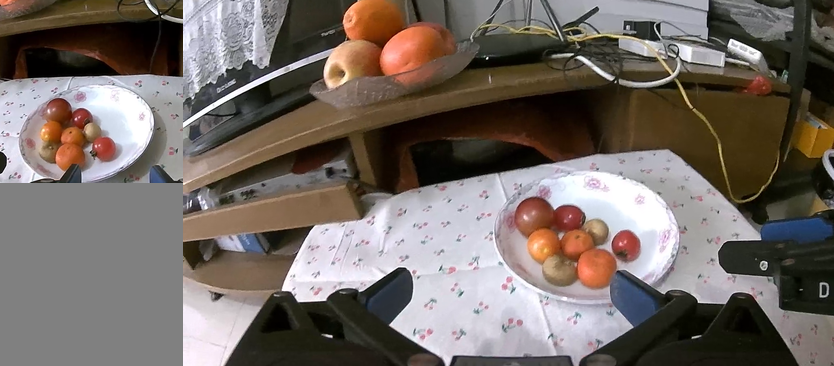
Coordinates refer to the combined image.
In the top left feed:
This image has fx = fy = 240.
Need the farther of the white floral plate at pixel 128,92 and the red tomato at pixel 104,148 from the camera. the white floral plate
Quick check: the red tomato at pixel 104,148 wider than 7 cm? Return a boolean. false
